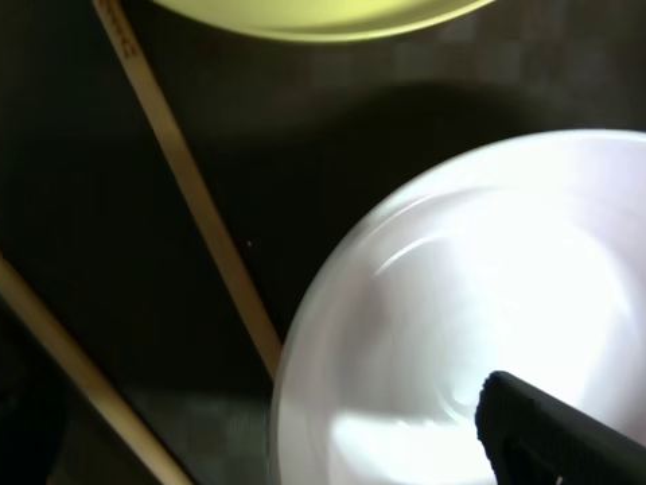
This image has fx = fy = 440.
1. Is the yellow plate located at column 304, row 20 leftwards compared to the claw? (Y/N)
N
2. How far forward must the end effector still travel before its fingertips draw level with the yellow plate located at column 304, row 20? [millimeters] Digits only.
73
